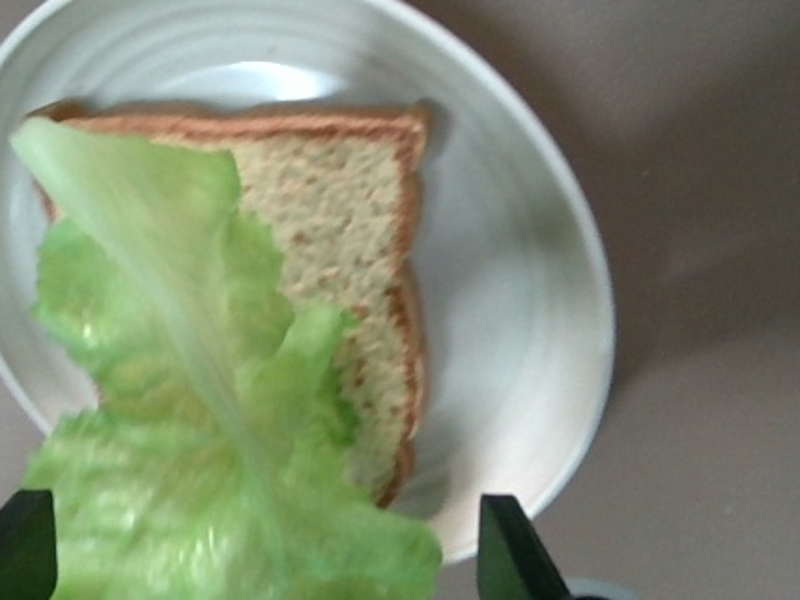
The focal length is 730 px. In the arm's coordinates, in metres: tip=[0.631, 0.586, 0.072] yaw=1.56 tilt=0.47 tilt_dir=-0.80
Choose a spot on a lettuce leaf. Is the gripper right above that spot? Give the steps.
Lettuce leaf: pixel (228, 561)
Spot straight below the gripper: (274, 511)
Offset right in the picture ≈ -0.002 m
Offset up in the picture ≈ 0.004 m
Picture right, in the arm's axes = (cos(yaw), sin(yaw)) = (cos(1.56), sin(1.56)) = (0.011, 1.000)
Picture up, in the arm's axes = (-sin(yaw), cos(yaw)) = (-1.000, 0.011)
Move = offset right × picture right + offset up × picture up = -0.002 × (0.011, 1.000) + 0.004 × (-1.000, 0.011) = (-0.004, -0.002) m
Target = tip + move = (0.631, 0.586) + (-0.004, -0.002) = (0.627, 0.584) m
Length of the move = √((-0.004)² + (-0.002)²) = 0.004 m
Lined up (within 0.02 m)? 0.004 < 0.02, so yes
